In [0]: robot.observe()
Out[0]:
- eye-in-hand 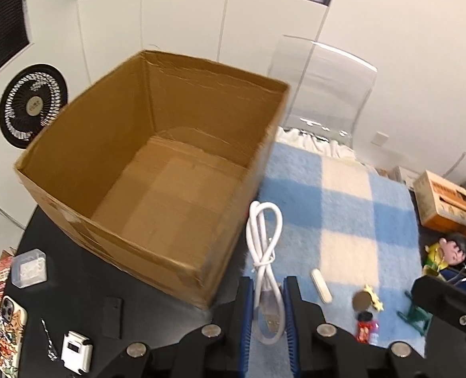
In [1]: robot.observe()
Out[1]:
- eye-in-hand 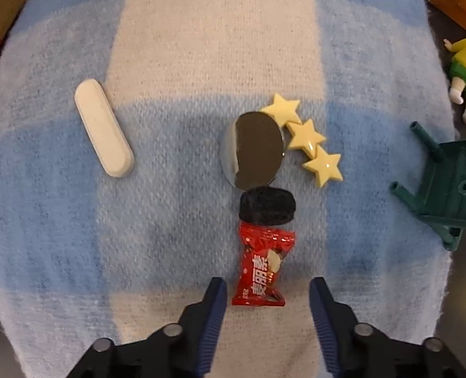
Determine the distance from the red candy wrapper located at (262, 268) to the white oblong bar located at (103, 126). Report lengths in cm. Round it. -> About 11 cm
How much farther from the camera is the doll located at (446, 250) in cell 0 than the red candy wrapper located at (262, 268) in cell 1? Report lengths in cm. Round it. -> 25 cm
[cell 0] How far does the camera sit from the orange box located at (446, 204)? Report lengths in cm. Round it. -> About 44 cm
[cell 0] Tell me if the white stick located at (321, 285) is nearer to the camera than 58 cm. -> Yes
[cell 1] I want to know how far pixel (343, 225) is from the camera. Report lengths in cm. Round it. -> About 13 cm
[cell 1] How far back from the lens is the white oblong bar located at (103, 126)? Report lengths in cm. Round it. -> About 11 cm
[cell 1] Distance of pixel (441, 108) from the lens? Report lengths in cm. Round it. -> About 14 cm
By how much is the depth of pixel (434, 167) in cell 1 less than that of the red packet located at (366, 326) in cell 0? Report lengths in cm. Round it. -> 19 cm
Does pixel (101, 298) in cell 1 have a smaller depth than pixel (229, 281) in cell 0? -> Yes
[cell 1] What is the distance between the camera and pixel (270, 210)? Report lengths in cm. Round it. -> About 11 cm
